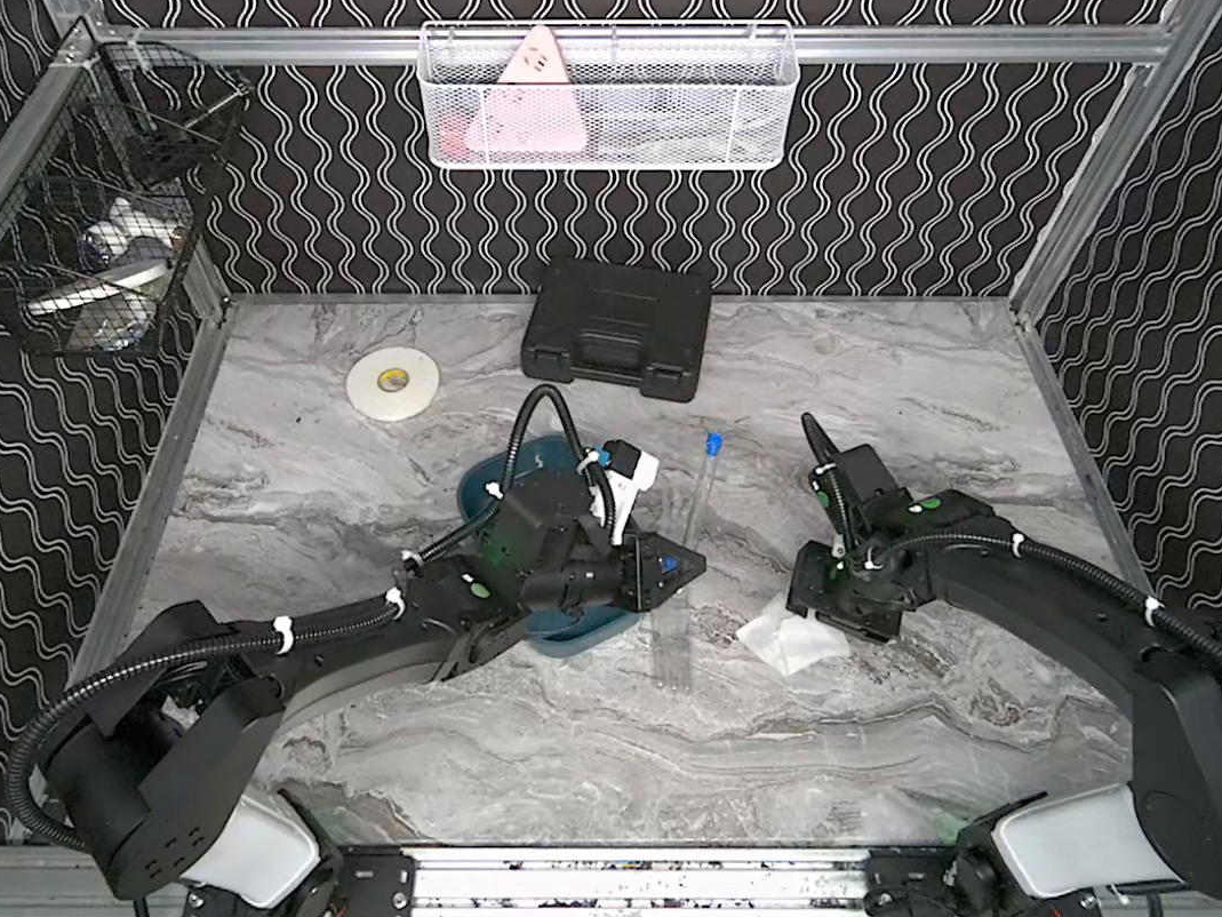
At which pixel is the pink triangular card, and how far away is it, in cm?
(532, 109), 88.0 cm
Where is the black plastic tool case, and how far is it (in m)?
(639, 329), 1.140 m
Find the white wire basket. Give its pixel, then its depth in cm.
(502, 95), 91.3 cm
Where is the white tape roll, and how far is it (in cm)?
(389, 383), 113.8 cm
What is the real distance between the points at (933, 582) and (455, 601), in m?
0.35
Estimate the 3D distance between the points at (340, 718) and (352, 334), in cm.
53.0
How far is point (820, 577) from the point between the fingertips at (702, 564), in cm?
11.6
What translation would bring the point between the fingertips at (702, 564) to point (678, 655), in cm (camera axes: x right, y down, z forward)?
-1.0, 11.8, 10.2
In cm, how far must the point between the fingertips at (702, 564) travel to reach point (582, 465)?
15.7
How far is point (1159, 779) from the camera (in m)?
0.46
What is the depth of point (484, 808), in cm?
81.2
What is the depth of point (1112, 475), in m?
1.09
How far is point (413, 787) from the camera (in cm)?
82.5
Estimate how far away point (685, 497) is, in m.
1.02
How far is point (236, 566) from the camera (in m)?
0.98
